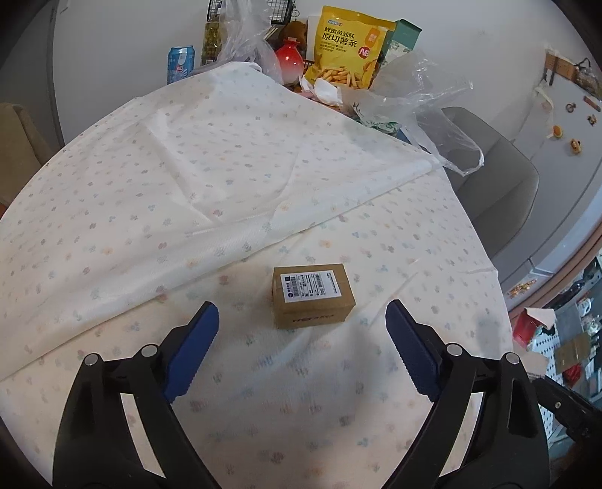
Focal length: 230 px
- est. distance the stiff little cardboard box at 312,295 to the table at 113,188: 0.22m
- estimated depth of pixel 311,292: 0.13m
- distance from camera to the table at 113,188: 0.18m
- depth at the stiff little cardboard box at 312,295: 0.13m
